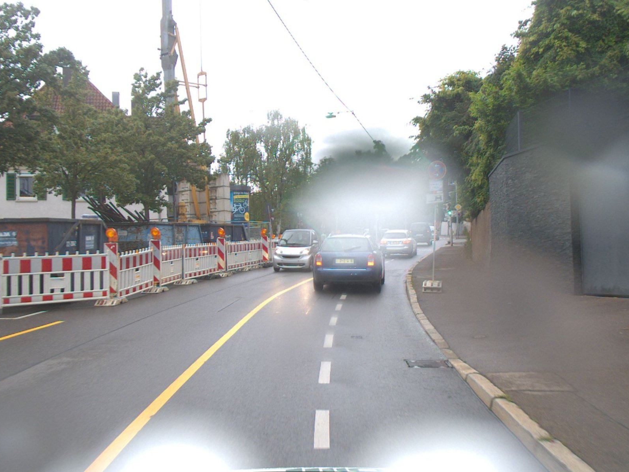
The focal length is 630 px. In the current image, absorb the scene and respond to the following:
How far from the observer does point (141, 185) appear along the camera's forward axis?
24971 mm

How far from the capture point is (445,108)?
24657 millimetres

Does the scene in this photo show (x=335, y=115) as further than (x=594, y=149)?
Yes

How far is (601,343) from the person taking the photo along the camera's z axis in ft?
25.1

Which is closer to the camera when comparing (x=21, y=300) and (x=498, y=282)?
(x=21, y=300)

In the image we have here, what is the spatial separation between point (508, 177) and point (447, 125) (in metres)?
7.89

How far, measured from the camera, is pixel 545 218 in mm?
14055

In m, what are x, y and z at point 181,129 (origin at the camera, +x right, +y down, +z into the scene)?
(-5.26, -4.00, 24.91)

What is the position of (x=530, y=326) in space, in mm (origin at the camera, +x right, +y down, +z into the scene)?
(3146, 1253, 9298)

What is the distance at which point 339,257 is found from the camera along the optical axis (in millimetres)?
15004

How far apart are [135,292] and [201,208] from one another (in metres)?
18.7

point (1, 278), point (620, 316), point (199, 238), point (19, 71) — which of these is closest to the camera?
point (620, 316)

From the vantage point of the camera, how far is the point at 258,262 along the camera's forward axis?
86.8 ft

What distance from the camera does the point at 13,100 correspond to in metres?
13.4

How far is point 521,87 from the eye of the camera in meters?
17.7

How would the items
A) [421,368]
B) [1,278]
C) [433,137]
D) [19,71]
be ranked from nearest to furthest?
[421,368], [1,278], [19,71], [433,137]

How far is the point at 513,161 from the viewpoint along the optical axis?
1523cm

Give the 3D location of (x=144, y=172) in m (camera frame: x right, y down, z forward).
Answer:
(-6.98, -2.48, 26.01)

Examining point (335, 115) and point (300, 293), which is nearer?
point (300, 293)

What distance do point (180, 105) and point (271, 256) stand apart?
748 centimetres

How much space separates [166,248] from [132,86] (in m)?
12.8

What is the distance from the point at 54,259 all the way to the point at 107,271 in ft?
3.80

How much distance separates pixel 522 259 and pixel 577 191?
7.52 feet
